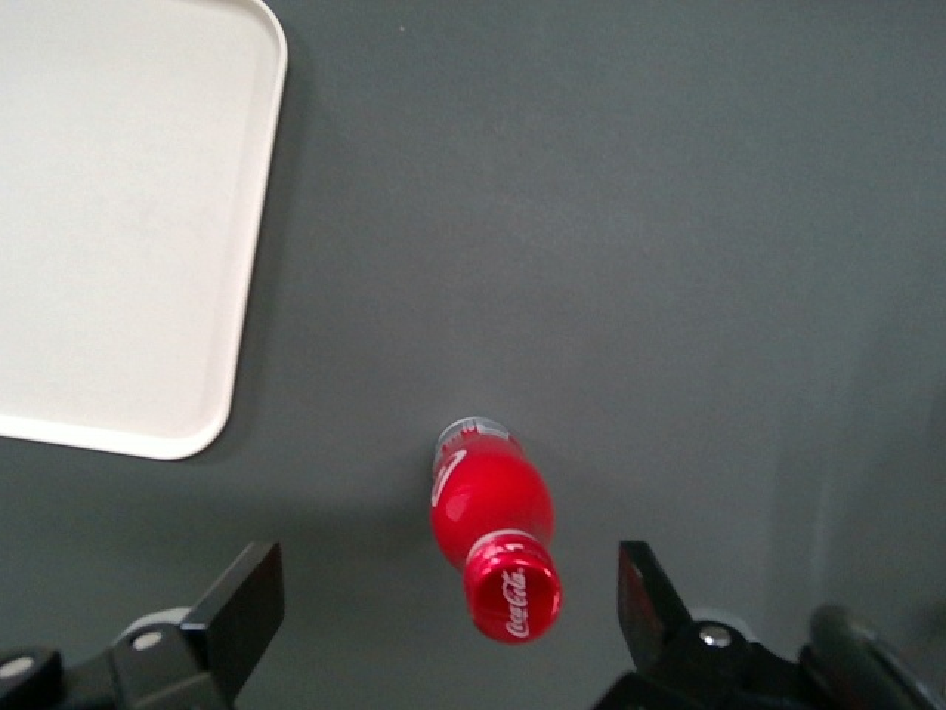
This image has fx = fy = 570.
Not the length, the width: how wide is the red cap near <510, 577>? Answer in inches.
1 inch
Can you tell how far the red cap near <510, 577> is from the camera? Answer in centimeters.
15 centimeters
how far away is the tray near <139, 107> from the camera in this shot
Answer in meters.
0.32 meters
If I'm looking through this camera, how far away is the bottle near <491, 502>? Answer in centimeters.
20 centimeters
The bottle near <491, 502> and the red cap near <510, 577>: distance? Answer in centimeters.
5 centimeters
